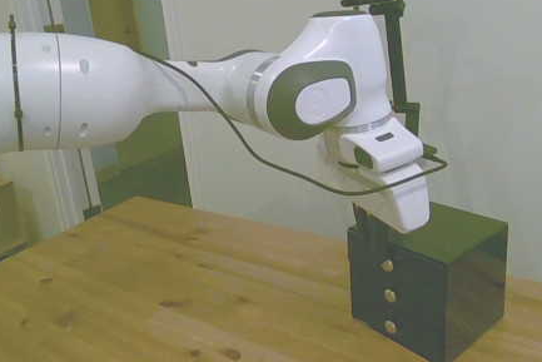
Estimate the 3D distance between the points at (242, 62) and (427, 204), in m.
0.27
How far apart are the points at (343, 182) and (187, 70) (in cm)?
26.3
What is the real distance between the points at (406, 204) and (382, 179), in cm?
3.7
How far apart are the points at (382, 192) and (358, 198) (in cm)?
6.2
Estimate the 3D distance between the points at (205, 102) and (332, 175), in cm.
22.0
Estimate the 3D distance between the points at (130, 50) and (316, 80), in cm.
19.2
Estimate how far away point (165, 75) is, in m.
0.57
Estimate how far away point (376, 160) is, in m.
0.54
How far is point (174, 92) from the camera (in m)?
0.58
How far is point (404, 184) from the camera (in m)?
0.55
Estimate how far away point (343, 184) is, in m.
0.67
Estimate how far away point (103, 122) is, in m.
0.44
